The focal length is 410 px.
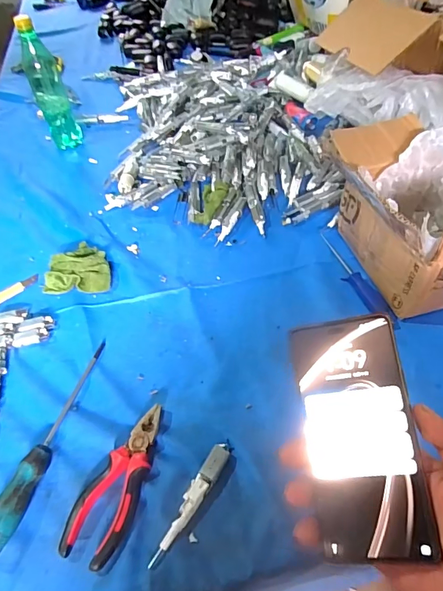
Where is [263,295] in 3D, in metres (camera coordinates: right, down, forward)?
(0.060, 0.000, 0.578)

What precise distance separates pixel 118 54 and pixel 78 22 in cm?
39.2

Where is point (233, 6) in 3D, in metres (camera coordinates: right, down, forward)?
(0.036, -0.862, 1.225)

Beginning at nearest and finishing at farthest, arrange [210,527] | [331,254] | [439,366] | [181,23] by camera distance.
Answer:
[210,527], [439,366], [331,254], [181,23]

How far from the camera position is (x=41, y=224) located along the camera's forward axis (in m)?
0.712

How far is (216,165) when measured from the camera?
764 millimetres

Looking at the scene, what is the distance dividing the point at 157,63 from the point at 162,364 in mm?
937

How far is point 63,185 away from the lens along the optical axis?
0.787 meters

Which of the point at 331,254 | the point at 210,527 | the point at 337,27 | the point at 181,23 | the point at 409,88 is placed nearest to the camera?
the point at 210,527

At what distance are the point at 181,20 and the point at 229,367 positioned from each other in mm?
1227

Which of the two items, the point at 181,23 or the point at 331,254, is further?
the point at 181,23

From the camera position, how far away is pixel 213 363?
510 mm

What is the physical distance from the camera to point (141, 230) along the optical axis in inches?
26.90

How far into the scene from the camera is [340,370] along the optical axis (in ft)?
1.002

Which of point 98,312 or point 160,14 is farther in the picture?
point 160,14

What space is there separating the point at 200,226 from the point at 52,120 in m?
0.416

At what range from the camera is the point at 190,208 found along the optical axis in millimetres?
692

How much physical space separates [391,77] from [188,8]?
0.837 m

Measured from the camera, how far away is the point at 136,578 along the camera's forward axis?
368 millimetres

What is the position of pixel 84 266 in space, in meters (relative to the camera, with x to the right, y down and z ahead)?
(-0.200, -0.043, 0.601)

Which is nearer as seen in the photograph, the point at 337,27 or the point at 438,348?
the point at 438,348

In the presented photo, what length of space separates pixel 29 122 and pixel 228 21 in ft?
2.197

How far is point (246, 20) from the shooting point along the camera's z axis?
1.193 meters
